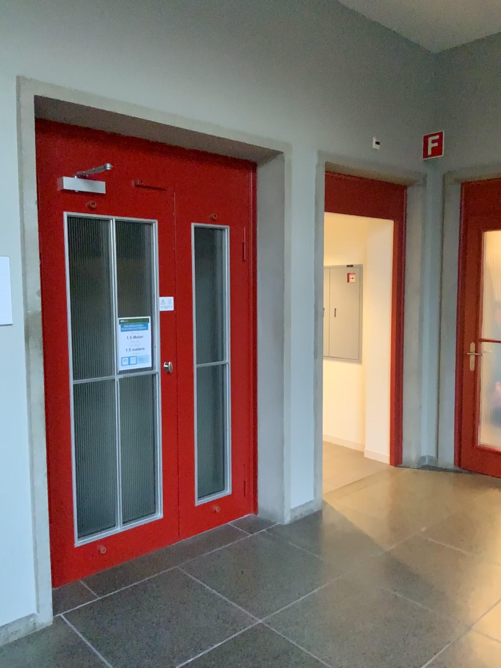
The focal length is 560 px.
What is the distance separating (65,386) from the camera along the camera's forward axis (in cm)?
286

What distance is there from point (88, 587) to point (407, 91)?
13.6 ft

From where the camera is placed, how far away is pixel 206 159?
3412mm

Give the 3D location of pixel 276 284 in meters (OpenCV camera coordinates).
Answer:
(0.18, -0.28, 3.65)

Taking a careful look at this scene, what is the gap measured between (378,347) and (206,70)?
2775mm

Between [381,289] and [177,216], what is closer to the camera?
[177,216]

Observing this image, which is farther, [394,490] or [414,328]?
[414,328]

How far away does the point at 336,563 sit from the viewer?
3.10 metres

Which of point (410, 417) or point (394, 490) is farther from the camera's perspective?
point (410, 417)

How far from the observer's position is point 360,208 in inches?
168

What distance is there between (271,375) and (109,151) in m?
1.71

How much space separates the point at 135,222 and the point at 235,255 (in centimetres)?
75

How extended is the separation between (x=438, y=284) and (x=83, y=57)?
128 inches

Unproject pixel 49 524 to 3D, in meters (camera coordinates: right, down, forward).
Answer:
(-1.01, 1.00, 2.82)

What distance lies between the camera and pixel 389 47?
13.9 feet

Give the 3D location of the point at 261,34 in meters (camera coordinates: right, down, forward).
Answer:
(0.07, -1.76, 3.34)

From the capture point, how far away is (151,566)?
3.08m

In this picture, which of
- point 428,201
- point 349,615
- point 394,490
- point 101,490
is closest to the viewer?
point 349,615

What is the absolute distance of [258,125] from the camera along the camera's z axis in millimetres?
3350

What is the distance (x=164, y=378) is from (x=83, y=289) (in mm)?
713

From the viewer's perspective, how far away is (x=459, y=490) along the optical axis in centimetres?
414

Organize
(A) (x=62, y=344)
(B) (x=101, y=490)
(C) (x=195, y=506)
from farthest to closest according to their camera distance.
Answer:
(C) (x=195, y=506)
(B) (x=101, y=490)
(A) (x=62, y=344)

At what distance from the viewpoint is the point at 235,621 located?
2.58 metres
